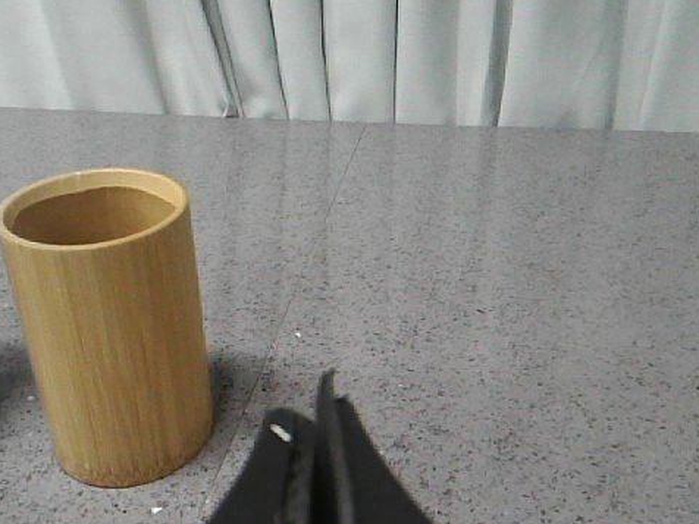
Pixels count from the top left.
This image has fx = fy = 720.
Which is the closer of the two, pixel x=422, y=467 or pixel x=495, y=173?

pixel x=422, y=467

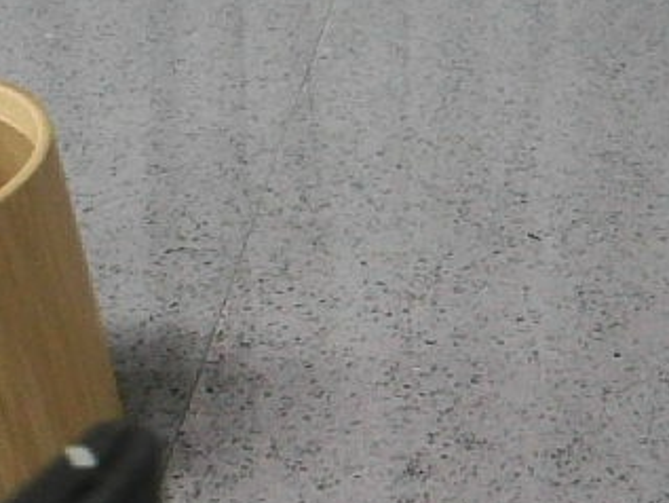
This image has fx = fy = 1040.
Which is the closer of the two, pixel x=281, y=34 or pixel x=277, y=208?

pixel x=277, y=208

